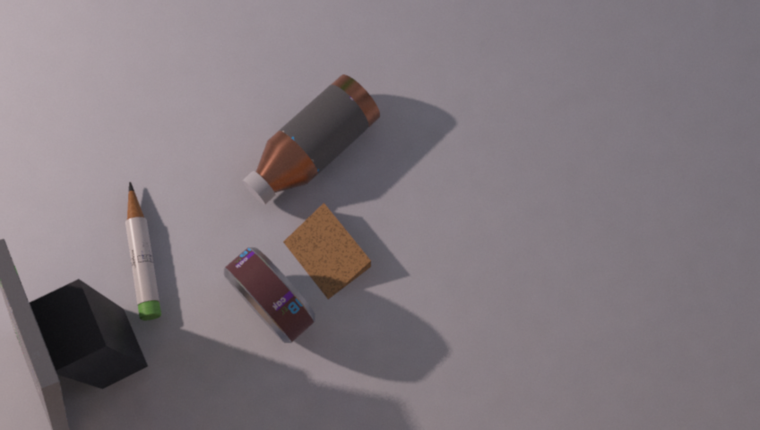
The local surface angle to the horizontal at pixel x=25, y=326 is 19 deg.
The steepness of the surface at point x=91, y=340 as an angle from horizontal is 0 deg.
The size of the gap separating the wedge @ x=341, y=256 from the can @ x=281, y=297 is 2.3 cm.
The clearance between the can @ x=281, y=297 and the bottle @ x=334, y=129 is 4.9 cm.
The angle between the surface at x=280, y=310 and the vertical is 55 deg.
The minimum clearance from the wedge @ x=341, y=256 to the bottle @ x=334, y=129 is 2.4 cm.
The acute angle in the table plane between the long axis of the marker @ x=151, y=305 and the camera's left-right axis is 76 deg.
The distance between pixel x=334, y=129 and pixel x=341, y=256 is 11.5 cm.
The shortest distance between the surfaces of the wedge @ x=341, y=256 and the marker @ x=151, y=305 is 11.8 cm.
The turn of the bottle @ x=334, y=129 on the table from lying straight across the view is 45 deg.
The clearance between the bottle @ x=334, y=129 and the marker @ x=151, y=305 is 9.6 cm.
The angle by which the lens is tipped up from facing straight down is 18 deg.
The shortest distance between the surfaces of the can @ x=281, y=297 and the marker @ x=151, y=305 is 6.9 cm.
